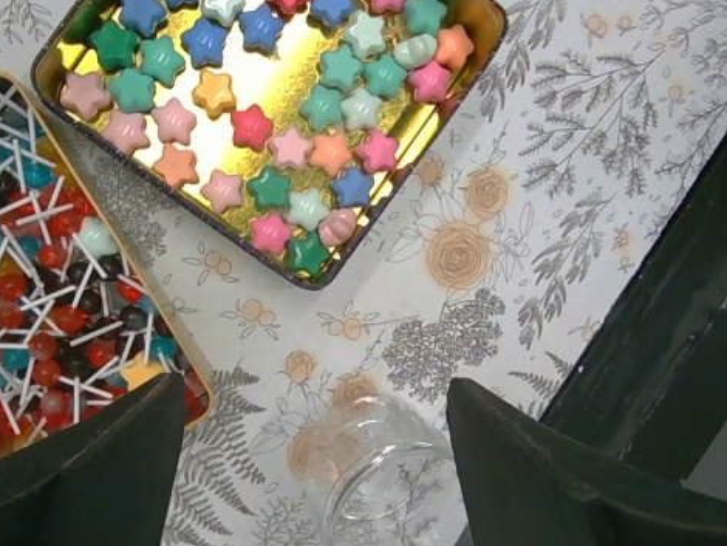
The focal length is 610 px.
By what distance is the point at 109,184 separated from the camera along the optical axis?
32.5cm

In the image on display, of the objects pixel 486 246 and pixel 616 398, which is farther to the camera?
pixel 616 398

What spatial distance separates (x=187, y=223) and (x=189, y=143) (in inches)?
1.74

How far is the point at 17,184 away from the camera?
0.304m

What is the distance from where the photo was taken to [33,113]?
0.949 ft

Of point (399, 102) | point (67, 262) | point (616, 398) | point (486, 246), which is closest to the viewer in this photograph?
point (67, 262)

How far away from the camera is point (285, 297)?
352 mm

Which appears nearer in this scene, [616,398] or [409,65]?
[409,65]

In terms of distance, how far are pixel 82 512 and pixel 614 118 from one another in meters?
0.388

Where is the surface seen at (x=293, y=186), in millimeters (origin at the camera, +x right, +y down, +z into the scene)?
(-39, -48, 338)

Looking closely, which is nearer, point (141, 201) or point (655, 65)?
point (141, 201)

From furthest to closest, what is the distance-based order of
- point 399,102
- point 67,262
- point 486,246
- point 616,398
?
point 616,398
point 486,246
point 399,102
point 67,262

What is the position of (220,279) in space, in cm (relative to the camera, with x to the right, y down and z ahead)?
(-8.2, 0.4, 34.3)

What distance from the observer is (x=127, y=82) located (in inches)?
12.03

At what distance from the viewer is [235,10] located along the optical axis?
1.037ft

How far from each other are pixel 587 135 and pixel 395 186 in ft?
0.486

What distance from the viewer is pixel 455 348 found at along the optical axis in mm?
380

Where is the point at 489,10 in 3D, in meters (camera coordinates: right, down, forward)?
(0.062, -0.131, 0.317)

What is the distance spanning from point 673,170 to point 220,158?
28.5 cm

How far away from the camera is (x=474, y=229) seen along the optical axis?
14.80 inches

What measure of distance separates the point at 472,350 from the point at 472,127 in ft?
0.441

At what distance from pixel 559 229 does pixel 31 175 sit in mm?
305

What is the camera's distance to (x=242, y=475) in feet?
1.164
